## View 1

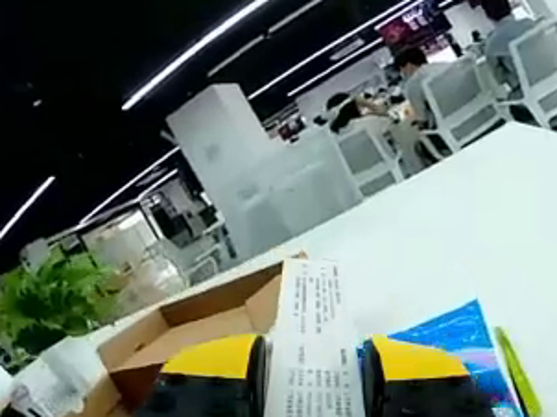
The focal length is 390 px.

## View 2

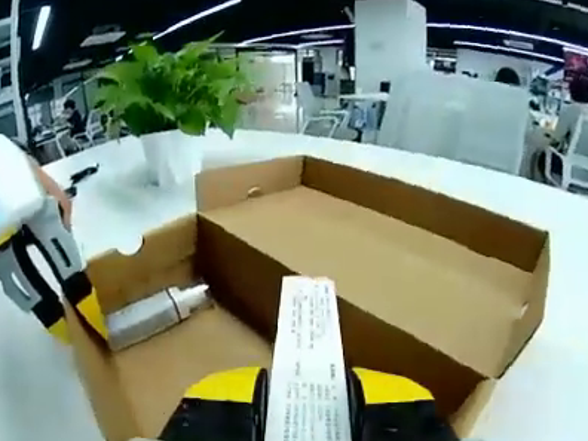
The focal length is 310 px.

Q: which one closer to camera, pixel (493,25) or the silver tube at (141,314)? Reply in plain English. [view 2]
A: The silver tube at (141,314), by the look of it.
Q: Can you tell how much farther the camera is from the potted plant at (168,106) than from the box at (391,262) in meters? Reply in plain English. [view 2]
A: Estimated 0.350 metres.
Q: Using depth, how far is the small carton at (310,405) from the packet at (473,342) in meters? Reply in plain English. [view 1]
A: About 0.176 metres.
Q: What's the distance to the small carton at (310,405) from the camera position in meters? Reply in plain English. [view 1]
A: Somewhere near 0.091 metres.
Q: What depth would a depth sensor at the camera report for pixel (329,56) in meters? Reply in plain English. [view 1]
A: Approximately 4.374 metres.
